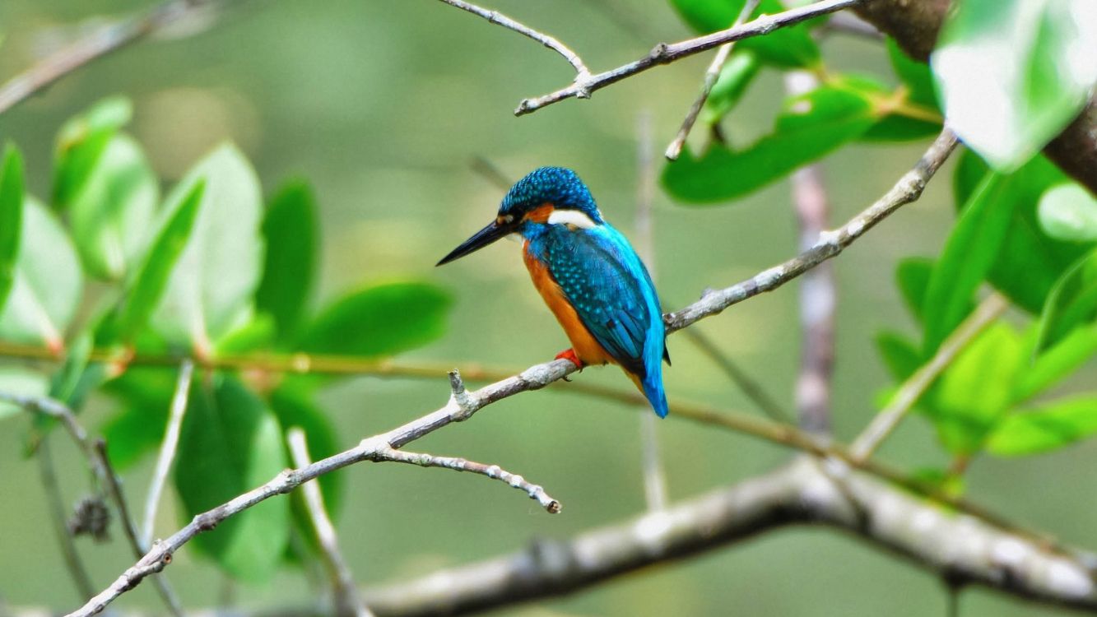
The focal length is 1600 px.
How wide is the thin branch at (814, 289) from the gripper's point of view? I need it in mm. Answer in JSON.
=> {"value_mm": 18}
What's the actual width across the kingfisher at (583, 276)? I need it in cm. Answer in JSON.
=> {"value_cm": 4.6}
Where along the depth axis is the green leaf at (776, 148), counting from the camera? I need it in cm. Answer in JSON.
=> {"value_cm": 66.1}
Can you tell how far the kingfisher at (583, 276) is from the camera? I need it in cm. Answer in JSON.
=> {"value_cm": 71.6}
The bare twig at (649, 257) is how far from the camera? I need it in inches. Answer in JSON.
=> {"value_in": 30.8}
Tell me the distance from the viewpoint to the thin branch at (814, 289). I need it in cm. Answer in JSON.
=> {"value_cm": 87.7}
